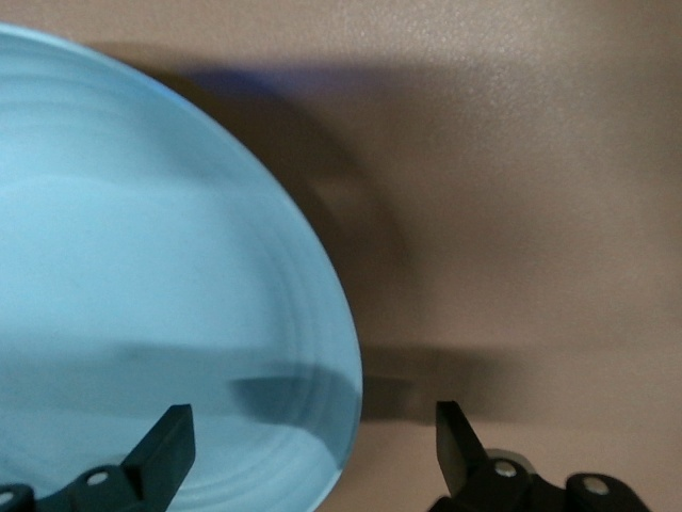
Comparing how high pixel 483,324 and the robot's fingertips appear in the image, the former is higher.
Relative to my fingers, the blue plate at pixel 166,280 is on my left.
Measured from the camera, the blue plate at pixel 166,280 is 15 cm away.
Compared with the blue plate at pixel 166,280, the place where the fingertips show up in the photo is lower.
